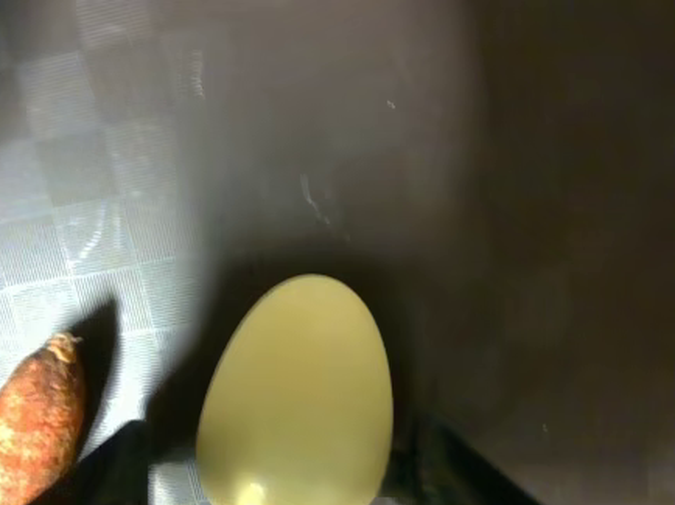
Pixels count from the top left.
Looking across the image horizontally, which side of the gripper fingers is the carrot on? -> left
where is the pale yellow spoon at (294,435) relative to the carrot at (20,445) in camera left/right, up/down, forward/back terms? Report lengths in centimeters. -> right 4.4 cm, then up 0.3 cm, then back 0.3 cm
